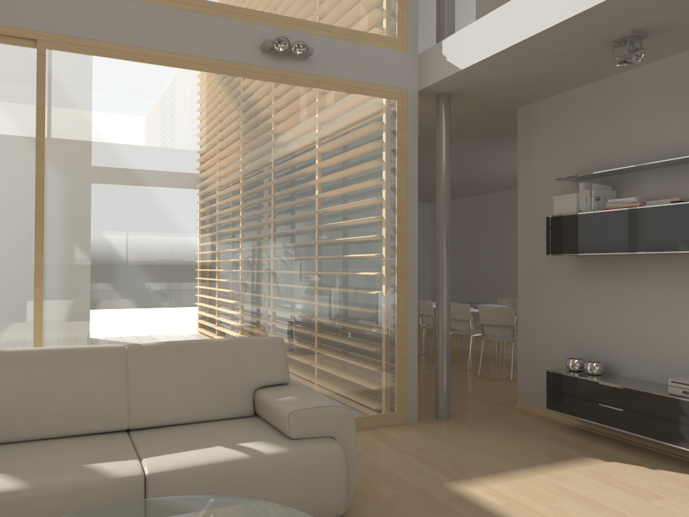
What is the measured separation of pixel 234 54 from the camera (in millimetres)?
4214

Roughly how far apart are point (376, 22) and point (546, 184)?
195 cm

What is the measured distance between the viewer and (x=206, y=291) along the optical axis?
4.11 metres

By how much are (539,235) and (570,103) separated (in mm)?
1117

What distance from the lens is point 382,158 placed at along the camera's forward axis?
473cm

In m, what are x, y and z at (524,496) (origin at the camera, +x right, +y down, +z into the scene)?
(0.99, 1.31, 3.28)

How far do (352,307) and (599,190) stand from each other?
2.02 metres

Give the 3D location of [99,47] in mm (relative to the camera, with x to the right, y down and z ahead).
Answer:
(-1573, -1353, 3826)

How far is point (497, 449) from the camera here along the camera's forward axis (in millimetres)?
4124

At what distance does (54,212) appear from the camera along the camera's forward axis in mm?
3704

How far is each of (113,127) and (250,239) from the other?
3.80 ft

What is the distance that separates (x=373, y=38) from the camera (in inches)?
185

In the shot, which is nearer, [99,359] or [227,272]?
[99,359]

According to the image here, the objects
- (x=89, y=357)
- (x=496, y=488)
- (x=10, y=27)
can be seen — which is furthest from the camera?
(x=10, y=27)

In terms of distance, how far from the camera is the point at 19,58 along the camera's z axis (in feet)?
12.0

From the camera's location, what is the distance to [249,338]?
11.3 ft

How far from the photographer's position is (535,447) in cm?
417

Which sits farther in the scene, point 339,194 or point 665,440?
point 339,194

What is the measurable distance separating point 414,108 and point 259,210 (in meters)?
1.59

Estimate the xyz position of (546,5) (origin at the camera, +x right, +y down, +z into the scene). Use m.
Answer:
(1.22, -1.54, 3.62)

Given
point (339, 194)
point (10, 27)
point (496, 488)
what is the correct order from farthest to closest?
point (339, 194) > point (10, 27) > point (496, 488)

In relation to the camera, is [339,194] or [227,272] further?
[339,194]

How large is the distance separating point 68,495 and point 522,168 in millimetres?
4394
